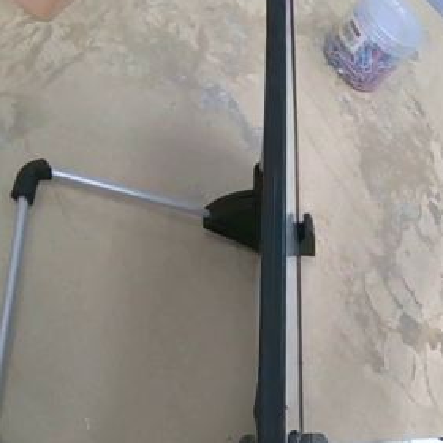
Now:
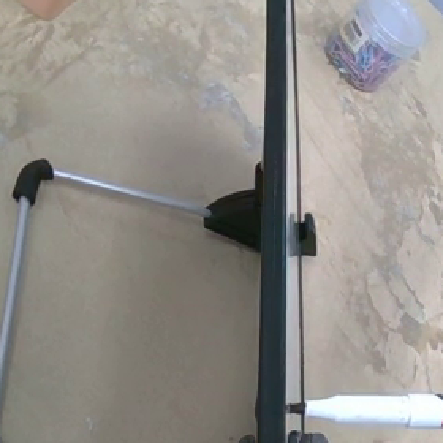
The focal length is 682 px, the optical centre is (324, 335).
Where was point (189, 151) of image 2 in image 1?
[187, 151]
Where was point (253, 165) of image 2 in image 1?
[252, 165]
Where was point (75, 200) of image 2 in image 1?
[73, 200]
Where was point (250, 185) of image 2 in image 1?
[249, 186]
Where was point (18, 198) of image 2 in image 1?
[16, 198]
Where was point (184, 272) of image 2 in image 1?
[182, 273]
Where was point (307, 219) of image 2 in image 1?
[306, 219]
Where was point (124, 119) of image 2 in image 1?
[122, 120]
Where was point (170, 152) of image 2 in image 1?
[168, 153]
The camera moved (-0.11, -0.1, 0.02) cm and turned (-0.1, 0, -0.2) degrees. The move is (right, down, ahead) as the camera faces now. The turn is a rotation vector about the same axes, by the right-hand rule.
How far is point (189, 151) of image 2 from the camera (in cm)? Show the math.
In image 1: (187, 151)
Lens distortion: small
Without the rotation = (187, 151) rotated by (0.1, 0, 0.2) degrees = (188, 149)
Shift in y = 149 - 151 = -2 px, too small to triangulate
Estimated depth ≈ 41.3 cm
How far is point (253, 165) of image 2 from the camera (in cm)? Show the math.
In image 1: (252, 165)
Lens distortion: small
Without the rotation = (252, 165) rotated by (0.1, 0, 0.2) degrees = (253, 163)
Shift in y = 163 - 165 = -2 px, too small to triangulate
Estimated depth ≈ 44.2 cm
